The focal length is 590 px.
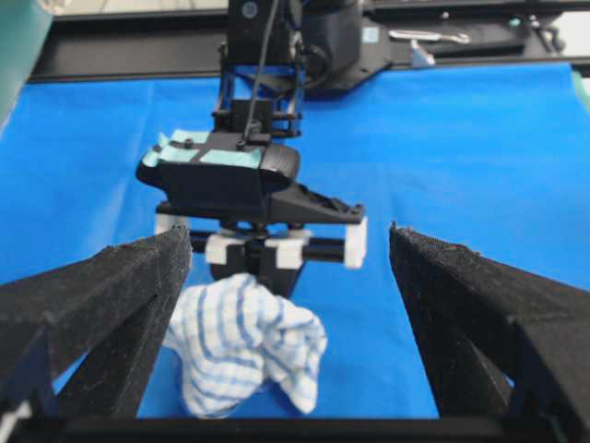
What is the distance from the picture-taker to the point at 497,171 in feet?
2.047

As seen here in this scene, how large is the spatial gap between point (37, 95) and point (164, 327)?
714 millimetres

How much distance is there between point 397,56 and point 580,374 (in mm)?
765

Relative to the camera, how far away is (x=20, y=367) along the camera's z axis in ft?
0.291

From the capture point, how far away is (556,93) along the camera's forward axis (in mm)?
712

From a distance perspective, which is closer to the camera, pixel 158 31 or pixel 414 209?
pixel 414 209

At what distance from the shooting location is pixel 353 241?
0.373m

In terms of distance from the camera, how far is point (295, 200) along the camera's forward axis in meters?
0.368

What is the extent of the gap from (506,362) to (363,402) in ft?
1.208

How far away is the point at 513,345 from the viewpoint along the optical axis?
0.298ft

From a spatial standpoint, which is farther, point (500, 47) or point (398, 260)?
point (500, 47)

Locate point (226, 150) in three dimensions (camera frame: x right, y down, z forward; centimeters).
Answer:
(-3.4, -3.8, 34.5)

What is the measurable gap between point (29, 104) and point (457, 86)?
54.7 cm

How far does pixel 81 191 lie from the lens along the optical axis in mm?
637

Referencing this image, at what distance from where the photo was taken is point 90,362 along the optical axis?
13.1 cm

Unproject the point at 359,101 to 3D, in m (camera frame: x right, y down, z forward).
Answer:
(0.093, -0.140, 0.721)

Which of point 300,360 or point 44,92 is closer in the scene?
point 300,360

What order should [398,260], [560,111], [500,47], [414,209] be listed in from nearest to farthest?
[398,260] → [414,209] → [560,111] → [500,47]

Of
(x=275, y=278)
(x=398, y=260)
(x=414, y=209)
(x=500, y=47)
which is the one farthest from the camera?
(x=500, y=47)

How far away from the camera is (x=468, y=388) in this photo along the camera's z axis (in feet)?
0.409

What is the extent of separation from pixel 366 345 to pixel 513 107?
14.98 inches

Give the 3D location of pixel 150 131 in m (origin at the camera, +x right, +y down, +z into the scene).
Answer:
(-0.161, -0.102, 0.705)

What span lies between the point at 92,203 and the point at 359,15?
0.400 m
